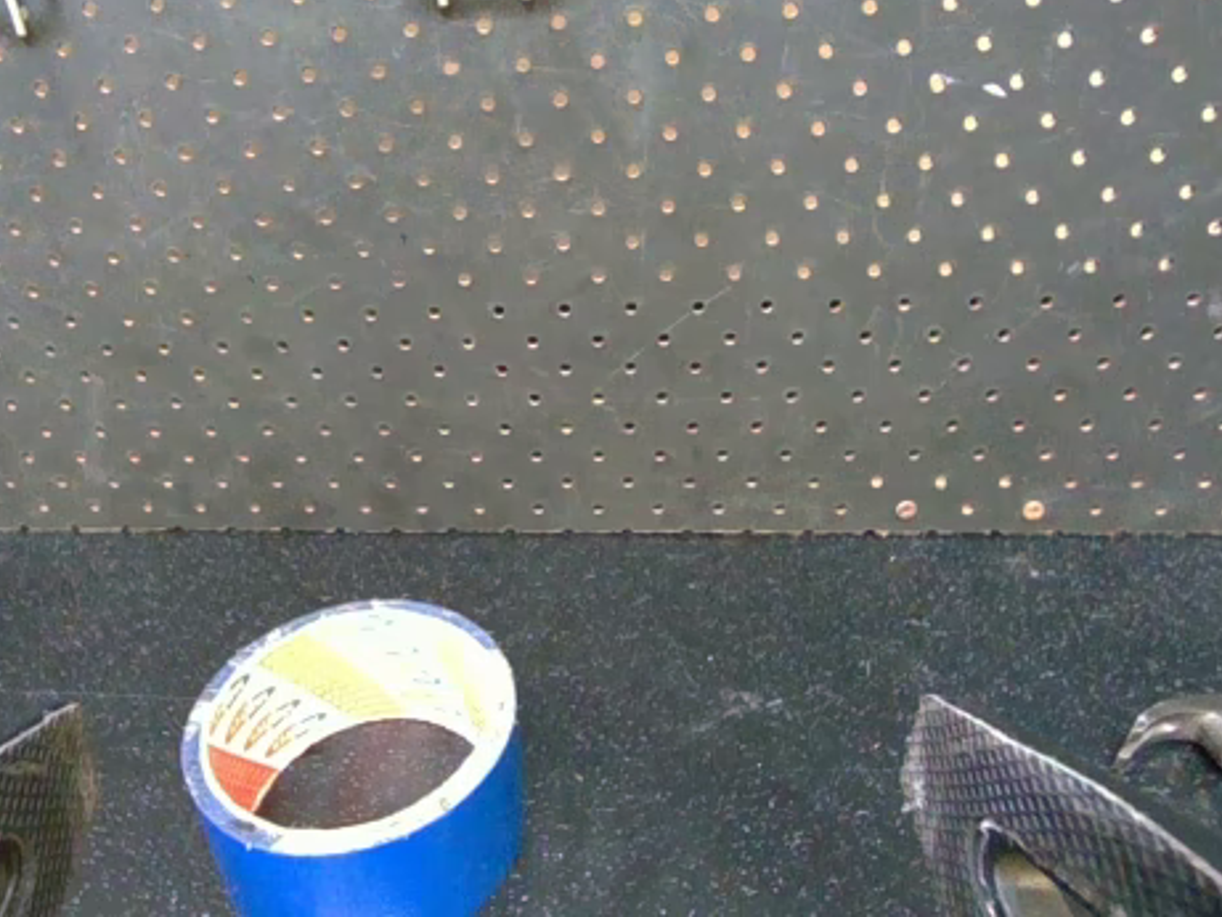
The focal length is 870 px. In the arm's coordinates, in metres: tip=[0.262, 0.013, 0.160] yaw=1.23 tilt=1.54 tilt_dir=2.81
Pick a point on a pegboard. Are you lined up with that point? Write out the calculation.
Pegboard: pixel (732, 245)
Going straight down, the gripper lands: below the picture
Gap right in the picture ≈ 0.078 m
Gap up in the picture ≈ 0.243 m
Picture right, in the arm's axes = (cos(yaw), sin(yaw)) = (cos(1.23), sin(1.23)) = (0.334, 0.942)
Picture up, in the arm's axes = (-sin(yaw), cos(yaw)) = (-0.942, 0.334)
Move = gap right * picture right + gap up * picture up = 0.078 * (0.334, 0.942) + 0.243 * (-0.942, 0.334) = (-0.203, 0.155) m
Goal = tip + move = (0.262, 0.013) + (-0.203, 0.155) = (0.059, 0.168) m
Length of the move = sqrt((-0.203)^2 + 0.155^2) = 0.255 m
Lined up (within 0.02 m)? 0.255 >= 0.02, so no
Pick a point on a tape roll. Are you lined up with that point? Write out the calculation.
Tape roll: pixel (351, 735)
Going straight down, the gripper lands: below the picture
Gap right in the picture ≈ -0.063 m
Gap up in the picture ≈ 0.135 m
Picture right, in the arm's axes = (cos(yaw), sin(yaw)) = (cos(1.23), sin(1.23)) = (0.334, 0.942)
Picture up, in the arm's axes = (-sin(yaw), cos(yaw)) = (-0.942, 0.334)
Move = gap right * picture right + gap up * picture up = -0.063 * (0.334, 0.942) + 0.135 * (-0.942, 0.334) = (-0.148, -0.014) m
Goal = tip + move = (0.262, 0.013) + (-0.148, -0.014) = (0.114, -0.001) m
Length of the move = sqrt((-0.148)^2 + (-0.014)^2) = 0.149 m
Lined up (within 0.02 m)? 0.149 >= 0.02, so no
